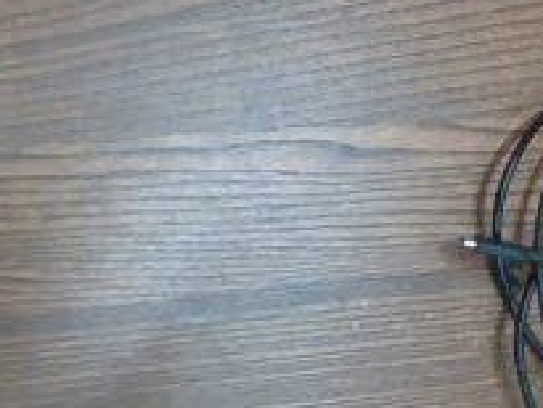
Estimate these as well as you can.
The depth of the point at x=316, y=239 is 16.0 inches.
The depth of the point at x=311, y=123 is 16.2 inches.
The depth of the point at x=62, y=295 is 15.0 inches.
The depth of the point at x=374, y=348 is 16.1 inches.
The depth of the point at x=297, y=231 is 16.0 inches.
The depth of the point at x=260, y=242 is 15.8 inches.
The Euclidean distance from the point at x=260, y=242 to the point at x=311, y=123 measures 2.4 inches.
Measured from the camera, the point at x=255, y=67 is 16.1 inches away.
